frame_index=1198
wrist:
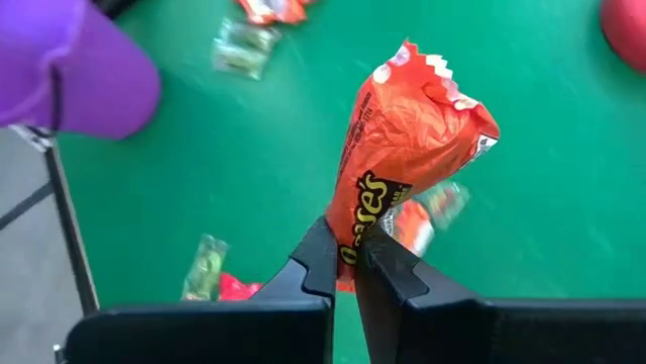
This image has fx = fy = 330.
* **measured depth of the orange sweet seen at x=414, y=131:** 3 in.
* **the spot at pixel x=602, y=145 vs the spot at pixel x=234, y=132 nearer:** The spot at pixel x=602, y=145.
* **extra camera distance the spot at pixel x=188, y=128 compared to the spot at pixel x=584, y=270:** 6 in.
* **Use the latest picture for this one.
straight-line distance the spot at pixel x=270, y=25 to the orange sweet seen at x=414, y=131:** 14 in.
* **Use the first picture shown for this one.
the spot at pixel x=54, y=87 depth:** 11 in.
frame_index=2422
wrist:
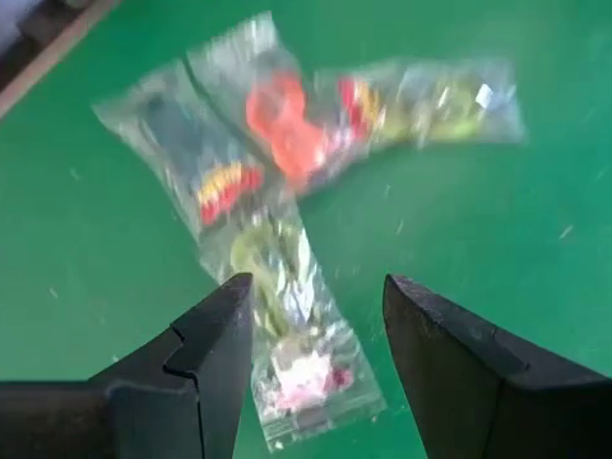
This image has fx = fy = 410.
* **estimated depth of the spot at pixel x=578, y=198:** 6 in.
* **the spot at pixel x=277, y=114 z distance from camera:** 6 in.
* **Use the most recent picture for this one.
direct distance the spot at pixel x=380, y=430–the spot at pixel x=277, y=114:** 5 in.
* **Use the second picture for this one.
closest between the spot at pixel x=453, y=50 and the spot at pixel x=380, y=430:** The spot at pixel x=380, y=430.
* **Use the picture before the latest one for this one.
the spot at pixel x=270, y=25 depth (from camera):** 15 in.
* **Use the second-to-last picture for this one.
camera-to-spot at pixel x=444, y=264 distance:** 11 in.
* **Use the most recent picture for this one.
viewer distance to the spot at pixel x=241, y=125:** 6 in.
